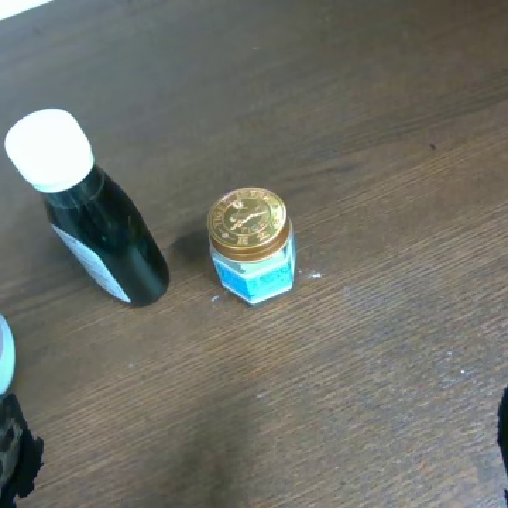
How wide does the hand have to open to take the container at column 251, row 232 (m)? Maybe 0.042 metres.
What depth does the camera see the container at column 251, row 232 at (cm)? Somewhere near 21.4 centimetres.
